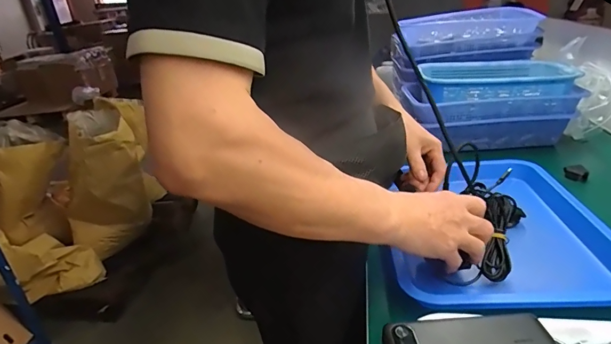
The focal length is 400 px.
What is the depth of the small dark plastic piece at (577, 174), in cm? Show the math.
Opposite edges: (563, 171), (589, 174)
Physical span: about 4.9 cm
Span in the image = sqrt((589 - 563)^2 + (174 - 171)^2) = 26 px
Depth = focal length * physical span / span in the image = 400 * 4.9 / 26 = 75.4 cm
